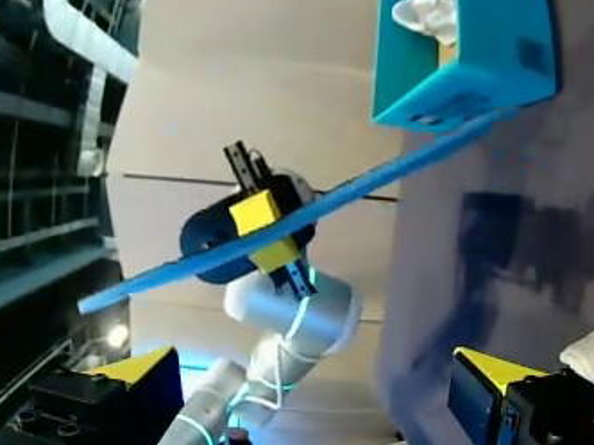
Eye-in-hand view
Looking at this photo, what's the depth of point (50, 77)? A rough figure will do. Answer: Roughly 4.5 metres from the viewpoint.
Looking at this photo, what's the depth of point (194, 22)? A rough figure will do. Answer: Roughly 1.6 metres from the viewpoint.
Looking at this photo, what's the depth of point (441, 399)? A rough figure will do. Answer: Roughly 0.6 metres from the viewpoint.
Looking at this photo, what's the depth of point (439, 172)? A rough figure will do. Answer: Roughly 0.7 metres from the viewpoint.
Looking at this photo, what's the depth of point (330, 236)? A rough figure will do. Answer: Roughly 1.8 metres from the viewpoint.
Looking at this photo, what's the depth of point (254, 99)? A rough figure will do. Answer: Roughly 1.7 metres from the viewpoint.
